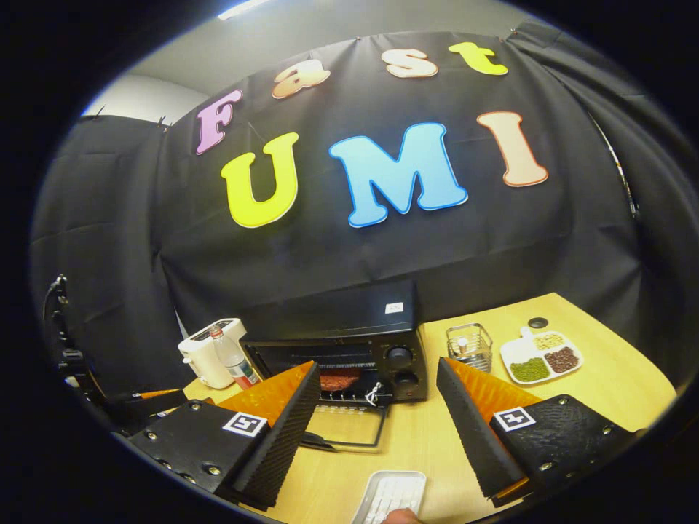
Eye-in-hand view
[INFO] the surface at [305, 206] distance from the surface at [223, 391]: 65.3 cm
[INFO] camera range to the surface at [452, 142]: 53.2 cm
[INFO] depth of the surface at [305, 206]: 67.2 cm
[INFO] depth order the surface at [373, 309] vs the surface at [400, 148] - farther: the surface at [400, 148]
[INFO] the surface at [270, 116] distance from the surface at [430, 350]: 96.8 cm
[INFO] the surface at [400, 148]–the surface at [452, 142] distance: 15.2 cm
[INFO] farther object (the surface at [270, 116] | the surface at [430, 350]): the surface at [270, 116]
